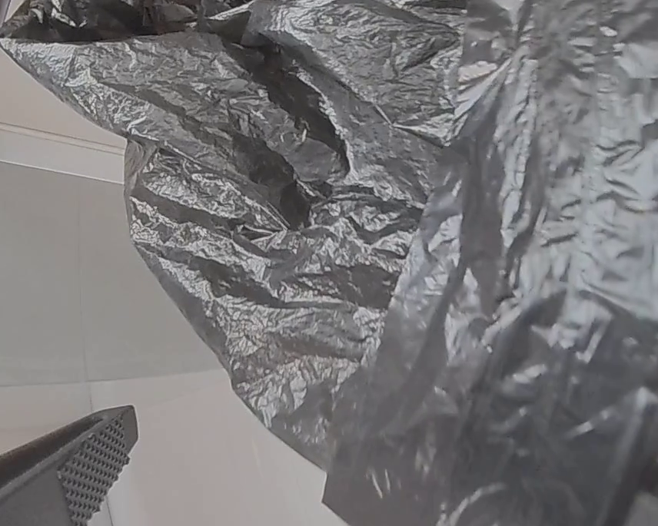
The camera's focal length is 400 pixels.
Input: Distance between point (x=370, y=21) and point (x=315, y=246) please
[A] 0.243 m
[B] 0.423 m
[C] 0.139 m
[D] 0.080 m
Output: D
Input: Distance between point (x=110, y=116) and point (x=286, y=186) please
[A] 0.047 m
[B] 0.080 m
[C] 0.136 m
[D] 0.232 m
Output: B
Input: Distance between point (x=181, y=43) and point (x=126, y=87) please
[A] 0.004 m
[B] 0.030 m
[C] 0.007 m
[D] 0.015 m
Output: B
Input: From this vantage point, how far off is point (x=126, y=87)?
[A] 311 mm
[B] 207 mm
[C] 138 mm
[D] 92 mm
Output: C
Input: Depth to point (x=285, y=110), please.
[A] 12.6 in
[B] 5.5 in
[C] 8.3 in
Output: B
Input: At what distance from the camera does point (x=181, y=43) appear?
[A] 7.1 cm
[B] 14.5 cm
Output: B
